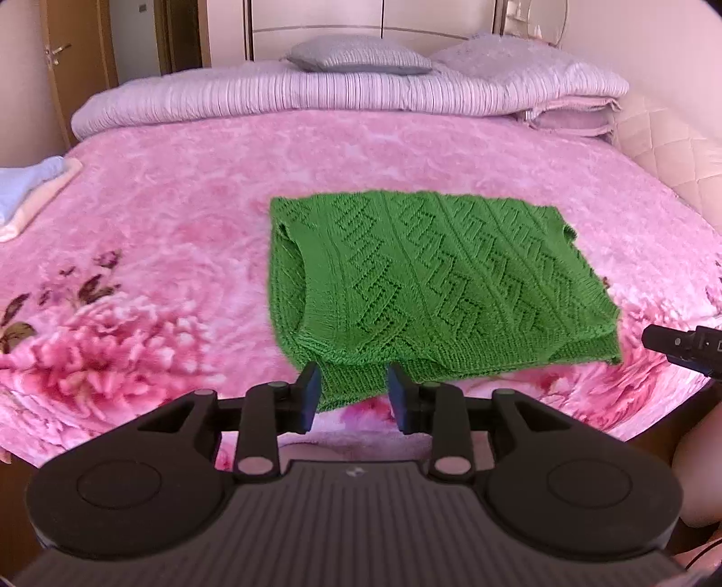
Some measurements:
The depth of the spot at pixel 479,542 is 4 cm.
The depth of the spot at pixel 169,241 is 39 cm.
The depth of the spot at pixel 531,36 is 128 cm.
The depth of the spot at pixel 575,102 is 78 cm.
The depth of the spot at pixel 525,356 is 26 cm.
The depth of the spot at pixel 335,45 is 81 cm.
